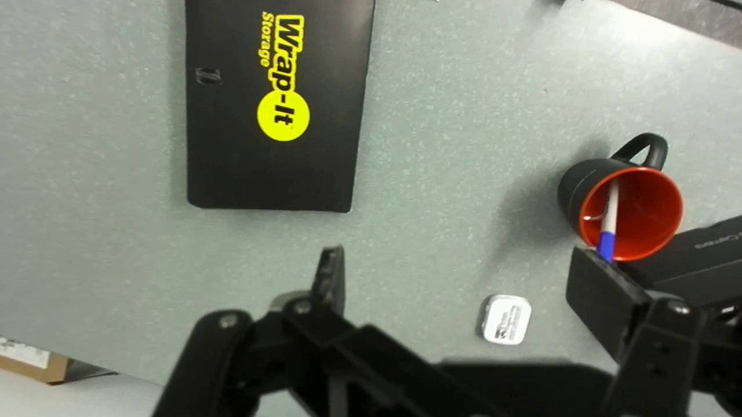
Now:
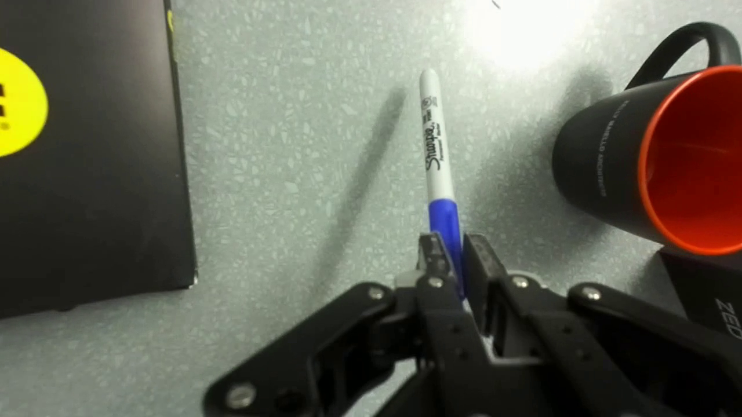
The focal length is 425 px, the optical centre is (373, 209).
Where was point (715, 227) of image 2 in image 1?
[627, 246]
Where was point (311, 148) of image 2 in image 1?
[420, 153]
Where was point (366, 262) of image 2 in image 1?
[436, 219]
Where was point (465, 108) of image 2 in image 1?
[512, 146]
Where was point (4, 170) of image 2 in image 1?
[286, 146]
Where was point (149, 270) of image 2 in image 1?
[332, 200]
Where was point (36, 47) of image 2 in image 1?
[309, 93]
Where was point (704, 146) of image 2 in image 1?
[643, 200]
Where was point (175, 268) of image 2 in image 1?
[343, 201]
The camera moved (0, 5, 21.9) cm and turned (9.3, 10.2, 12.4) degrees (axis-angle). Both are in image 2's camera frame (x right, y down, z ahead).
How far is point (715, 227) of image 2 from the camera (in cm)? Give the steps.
In image 1: (627, 246)
Lens distortion: small
With the camera's turn undone = (627, 246) rotated by (-9.3, -10.2, -12.4) degrees = (546, 266)
Parallax in x = 546 - 715 = -169 px
Pixels from centre = 546 - 373 = 173 px
Depth = (focal length × move right - pixels from centre × move ahead) / parallax = (425 × 0 - 173 × 21.9) / (-169) = (0 - 3788.7) / (-169) = -3788.7 / (-169) = 22.4 cm
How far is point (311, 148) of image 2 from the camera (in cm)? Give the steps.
In image 1: (420, 153)
Lens distortion: small
With the camera's turn undone = (420, 153) rotated by (-9.3, -10.2, -12.4) degrees = (339, 221)
Parallax in y = 221 - 148 = 73 px
Pixels from centre = 221 - 209 = 12 px
Depth = (focal length × move down - pixels from centre × move ahead) / parallax = (425 × 5 - 12 × 21.9) / 73 = (2125 - 262.8) / 73 = 1862.2 / 73 = 25.5 cm
